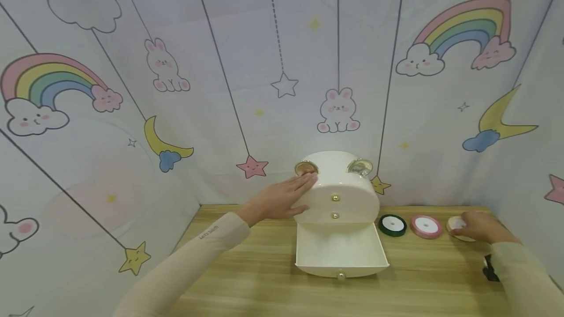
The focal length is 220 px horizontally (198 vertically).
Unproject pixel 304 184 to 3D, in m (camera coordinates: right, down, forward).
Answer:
(0.045, 0.071, 0.534)

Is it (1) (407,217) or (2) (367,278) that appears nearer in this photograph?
(2) (367,278)

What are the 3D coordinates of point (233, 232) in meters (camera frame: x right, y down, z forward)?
(-0.101, 0.158, 0.416)

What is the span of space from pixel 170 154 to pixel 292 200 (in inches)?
18.37

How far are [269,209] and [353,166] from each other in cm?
24.5

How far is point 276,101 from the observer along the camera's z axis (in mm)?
575

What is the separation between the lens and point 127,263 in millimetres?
533

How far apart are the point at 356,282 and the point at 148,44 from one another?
827mm

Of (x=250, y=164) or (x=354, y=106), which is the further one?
(x=250, y=164)

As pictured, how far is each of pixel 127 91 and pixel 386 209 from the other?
2.835ft

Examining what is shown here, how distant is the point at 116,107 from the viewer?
54.4 centimetres

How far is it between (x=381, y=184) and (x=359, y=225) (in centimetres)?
19.0

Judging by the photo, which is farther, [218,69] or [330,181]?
[330,181]

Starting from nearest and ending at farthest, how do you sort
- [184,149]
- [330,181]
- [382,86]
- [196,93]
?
[382,86] → [196,93] → [330,181] → [184,149]

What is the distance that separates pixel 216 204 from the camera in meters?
0.853

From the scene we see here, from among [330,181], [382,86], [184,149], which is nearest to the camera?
[382,86]

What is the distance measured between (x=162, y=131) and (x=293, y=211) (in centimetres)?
49.6

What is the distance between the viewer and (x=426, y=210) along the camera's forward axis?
2.278ft

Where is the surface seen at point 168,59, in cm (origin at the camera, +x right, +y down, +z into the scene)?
(-28.8, -27.0, 52.9)

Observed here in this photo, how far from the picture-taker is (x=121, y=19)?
1.630 ft

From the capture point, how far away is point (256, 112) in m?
0.593

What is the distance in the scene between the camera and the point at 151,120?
64.8 cm

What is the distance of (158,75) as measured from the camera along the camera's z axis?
0.566 metres
